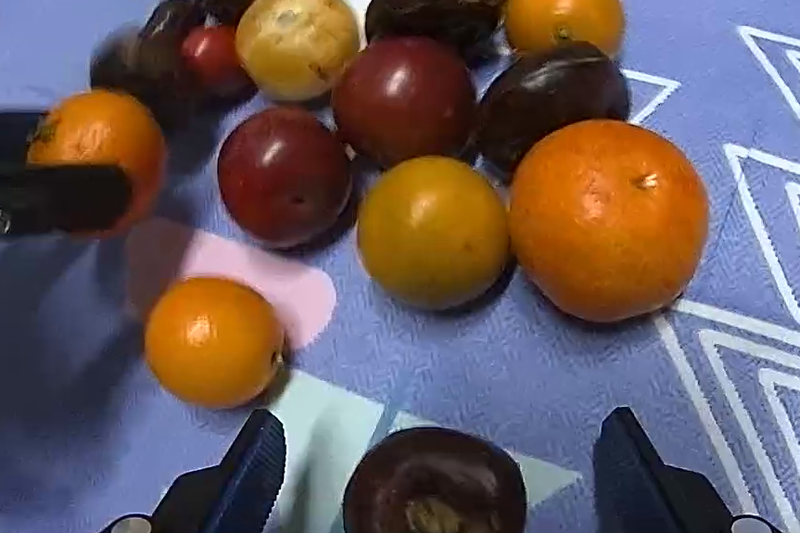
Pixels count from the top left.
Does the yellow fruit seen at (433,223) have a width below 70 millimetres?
yes
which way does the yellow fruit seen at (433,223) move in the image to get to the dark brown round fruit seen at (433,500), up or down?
down
